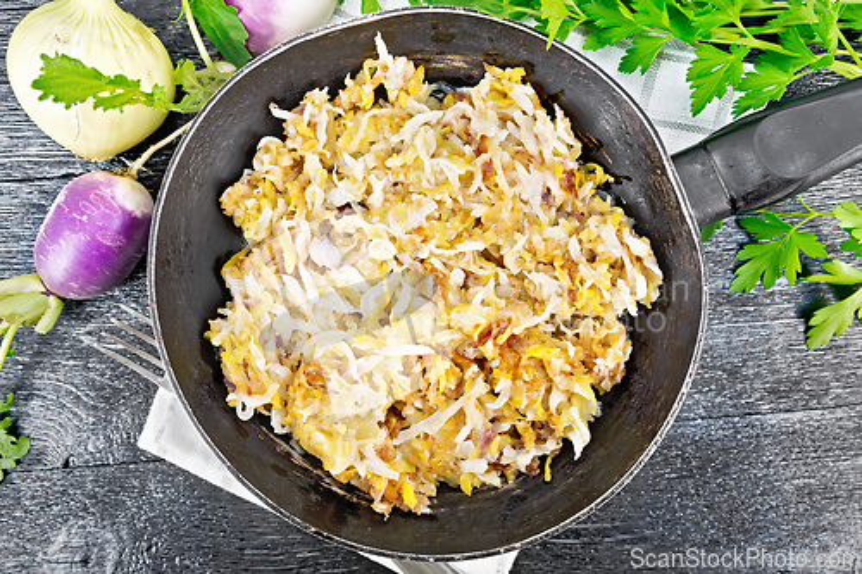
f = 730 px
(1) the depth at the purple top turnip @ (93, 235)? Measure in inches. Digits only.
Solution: 12.6
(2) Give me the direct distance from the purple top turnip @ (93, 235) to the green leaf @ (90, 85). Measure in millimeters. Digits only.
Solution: 67
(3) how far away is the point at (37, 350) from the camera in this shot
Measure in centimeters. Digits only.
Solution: 35.9
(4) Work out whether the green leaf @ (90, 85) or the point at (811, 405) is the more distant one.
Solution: point at (811, 405)
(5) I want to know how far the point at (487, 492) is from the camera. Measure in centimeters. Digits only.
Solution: 29.9
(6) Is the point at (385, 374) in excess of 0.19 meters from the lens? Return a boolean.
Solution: True
